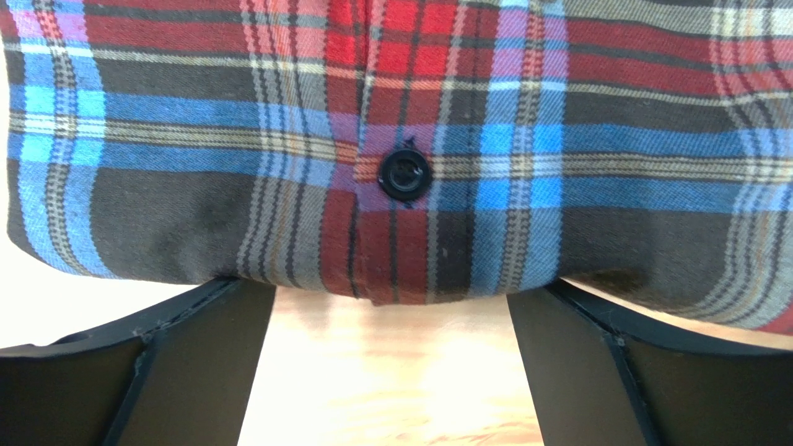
fingertips to the round black button seen at <404, 174> under 100 millimeters? Reply YES or NO. -> YES
